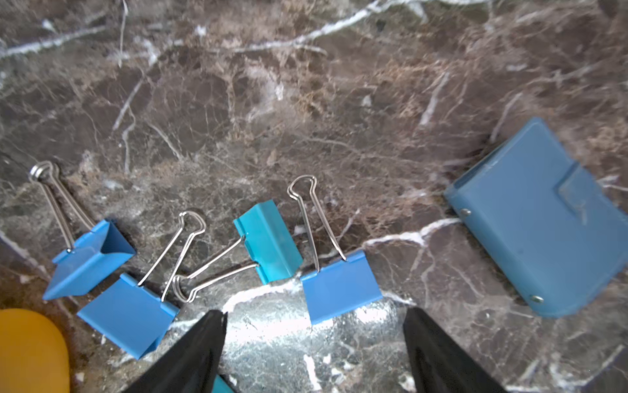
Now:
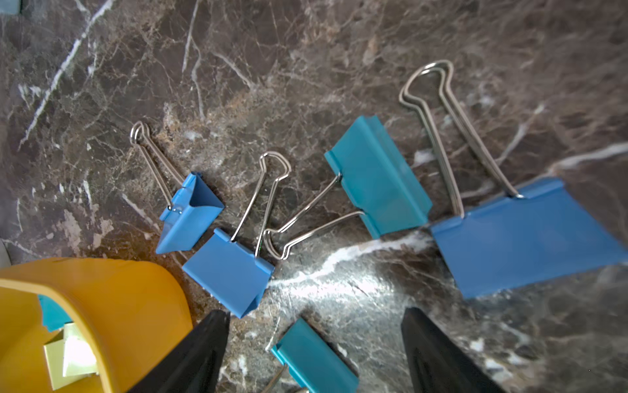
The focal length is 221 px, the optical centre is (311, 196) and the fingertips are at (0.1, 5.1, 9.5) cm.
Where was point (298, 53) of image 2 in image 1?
[222, 145]
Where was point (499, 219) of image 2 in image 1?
[337, 273]
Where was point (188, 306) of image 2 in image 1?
[69, 357]
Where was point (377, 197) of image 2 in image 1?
[266, 256]
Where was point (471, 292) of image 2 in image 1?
[315, 320]
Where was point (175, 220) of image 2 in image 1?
[77, 264]
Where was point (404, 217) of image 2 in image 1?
[281, 271]
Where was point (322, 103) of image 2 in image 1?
[236, 183]
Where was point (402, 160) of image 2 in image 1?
[285, 231]
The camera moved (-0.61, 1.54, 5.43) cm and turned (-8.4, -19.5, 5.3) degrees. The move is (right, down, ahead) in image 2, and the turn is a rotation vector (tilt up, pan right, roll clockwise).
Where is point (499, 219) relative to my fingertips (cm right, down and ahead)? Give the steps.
Match in image 1: (337, 273)
Lens distortion: small
With the camera's turn undone = (337, 273) rotated by (8.4, 19.5, -5.3) degrees = (423, 238)
Disparity in x = 423 − 499 = -76 px
Pixels from centre = 423 − 311 = 112 px
Depth = (focal length × move right − pixels from centre × move ahead) ÷ disparity = (221 × (-0.61) − 112 × 5.43) ÷ (-76) = (-134.81 − 608.16) ÷ (-76) = -742.97 ÷ (-76) = 9.8 cm
Right of the camera = (x − centre x) × depth ÷ focal length = (499 − 311) × 9.8 ÷ 221 = 8.3 cm
Down from the camera = (y − centre y) × depth ÷ focal length = (219 − 196) × 9.8 ÷ 221 = 1.0 cm
Offset = (right, down, depth) − fingertips = (8.3, 1.0, 9.8) − (0.1, 5.1, 9.5) = (8.2, -4.1, 0.3) cm
Between the fingers? no
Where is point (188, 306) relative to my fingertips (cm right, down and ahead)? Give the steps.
Match in image 1: (69, 357)
Lens distortion: small, but non-square pixels can throw off triangulation
Depth ≈ 18.7 cm
Right of the camera ≈ -10.4 cm
Down from the camera ≈ 8.6 cm
Offset = (right, down, depth) − fingertips = (-10.4, 8.6, 18.7) − (0.1, 5.1, 9.5) = (-10.5, 3.5, 9.2) cm
Between the fingers? no
